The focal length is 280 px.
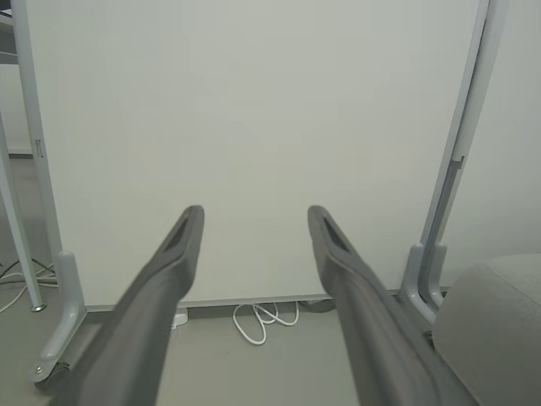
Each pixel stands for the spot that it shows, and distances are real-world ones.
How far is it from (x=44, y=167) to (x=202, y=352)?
589mm

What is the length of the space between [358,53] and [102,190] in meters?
0.67

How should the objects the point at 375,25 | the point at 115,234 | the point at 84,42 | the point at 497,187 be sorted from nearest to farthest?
the point at 84,42 → the point at 375,25 → the point at 115,234 → the point at 497,187

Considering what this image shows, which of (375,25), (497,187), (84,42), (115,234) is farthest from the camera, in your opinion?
(497,187)

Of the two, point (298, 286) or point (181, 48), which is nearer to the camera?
point (181, 48)

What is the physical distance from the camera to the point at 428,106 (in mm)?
686

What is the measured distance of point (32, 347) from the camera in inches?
27.22

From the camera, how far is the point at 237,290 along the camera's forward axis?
0.80 meters

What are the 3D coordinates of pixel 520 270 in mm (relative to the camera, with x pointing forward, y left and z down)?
(521, -476, 128)

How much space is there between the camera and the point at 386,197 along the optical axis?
2.502ft

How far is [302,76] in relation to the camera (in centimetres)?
61.4

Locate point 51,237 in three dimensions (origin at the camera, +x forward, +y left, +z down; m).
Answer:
(0.658, 0.539, 0.084)

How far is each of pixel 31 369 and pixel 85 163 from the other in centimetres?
46.3

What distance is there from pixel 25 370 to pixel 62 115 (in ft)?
2.00

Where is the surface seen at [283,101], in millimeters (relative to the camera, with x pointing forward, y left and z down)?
(627, -30, -233)

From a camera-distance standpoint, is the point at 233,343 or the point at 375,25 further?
the point at 233,343

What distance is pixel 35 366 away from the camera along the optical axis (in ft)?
1.89

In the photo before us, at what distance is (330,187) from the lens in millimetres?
725

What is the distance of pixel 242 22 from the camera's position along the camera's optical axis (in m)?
0.56

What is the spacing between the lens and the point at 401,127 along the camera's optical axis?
2.279 feet

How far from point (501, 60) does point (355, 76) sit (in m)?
0.39

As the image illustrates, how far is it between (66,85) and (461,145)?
3.174ft
